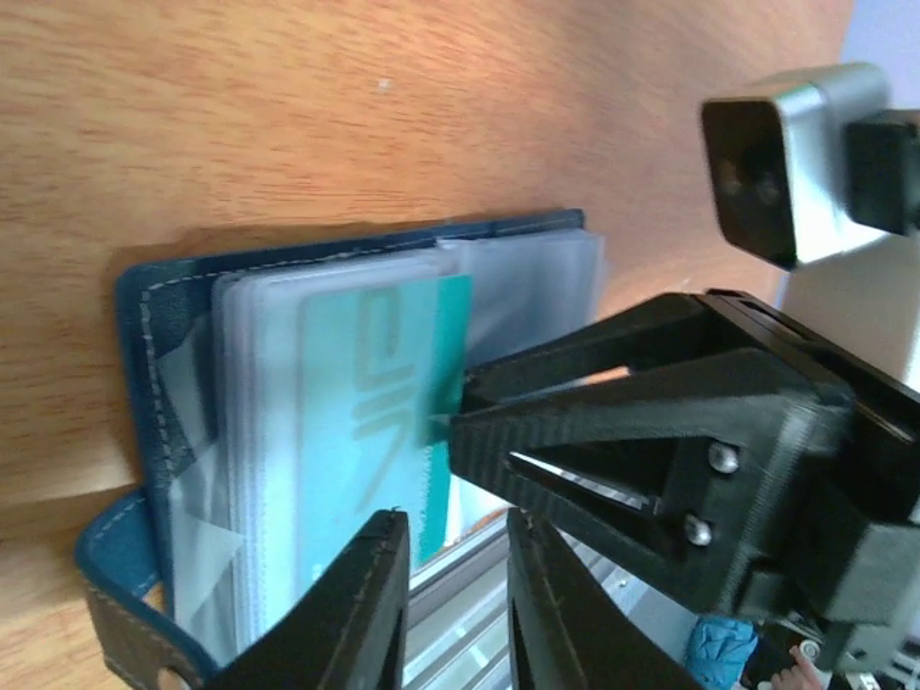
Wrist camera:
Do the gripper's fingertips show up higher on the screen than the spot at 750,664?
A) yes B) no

A

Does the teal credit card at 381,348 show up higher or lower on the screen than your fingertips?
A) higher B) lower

A

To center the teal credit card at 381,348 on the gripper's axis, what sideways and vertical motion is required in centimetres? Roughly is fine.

left: 2 centimeters / up: 2 centimeters

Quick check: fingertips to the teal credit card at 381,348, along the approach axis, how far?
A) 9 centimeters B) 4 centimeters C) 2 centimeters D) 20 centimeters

B

